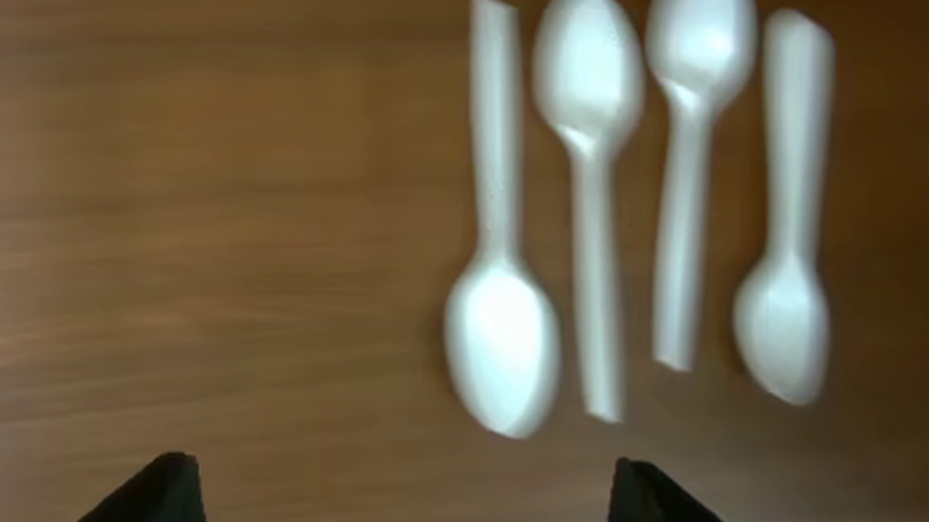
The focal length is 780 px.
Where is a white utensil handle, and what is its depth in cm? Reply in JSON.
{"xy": [800, 51], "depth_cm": 33.0}
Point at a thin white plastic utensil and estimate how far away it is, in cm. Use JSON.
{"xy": [587, 44], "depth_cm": 30.7}
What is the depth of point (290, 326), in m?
0.292
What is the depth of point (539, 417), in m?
0.303
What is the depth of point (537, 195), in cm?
31.2
